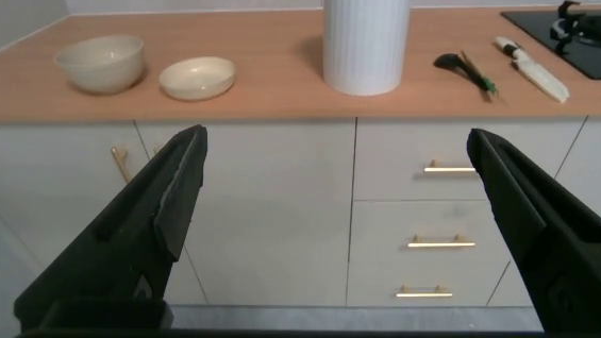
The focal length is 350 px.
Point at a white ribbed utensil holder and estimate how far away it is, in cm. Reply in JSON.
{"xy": [368, 26], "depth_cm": 50.9}
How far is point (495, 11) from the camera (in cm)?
97.4
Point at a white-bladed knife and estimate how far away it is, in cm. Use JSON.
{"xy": [530, 68], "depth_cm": 63.9}
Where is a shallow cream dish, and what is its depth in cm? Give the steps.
Location: (197, 77)
Edge pixels: (159, 78), (234, 78)
Span in the image = 234 - 159 = 75 px
Real span ~ 13.7 cm
Depth = focal length * real span / span in the image = 350 * 13.7 / 75 = 63.9 cm
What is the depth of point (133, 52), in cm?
59.4
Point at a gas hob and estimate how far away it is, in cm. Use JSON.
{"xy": [593, 35], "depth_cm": 77.5}
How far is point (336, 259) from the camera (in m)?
0.825
